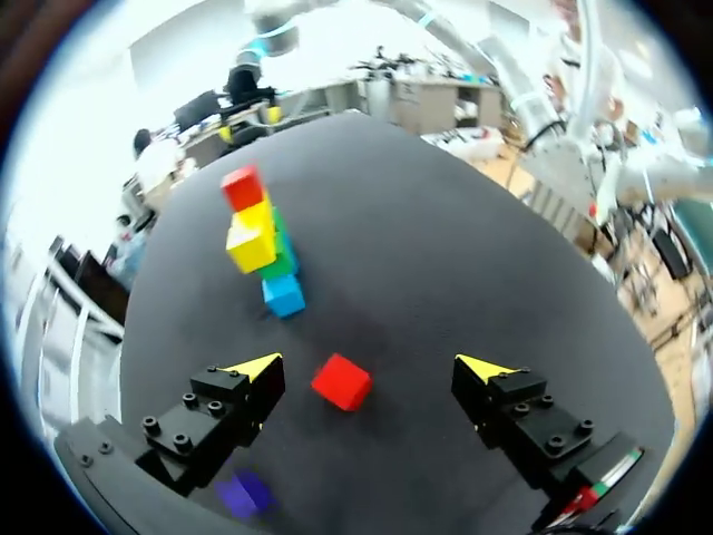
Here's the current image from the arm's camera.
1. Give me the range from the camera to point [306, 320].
21.4 cm
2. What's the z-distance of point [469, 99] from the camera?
173.5 cm
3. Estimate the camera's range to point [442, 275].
22.7 cm
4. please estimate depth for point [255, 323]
21.7 cm
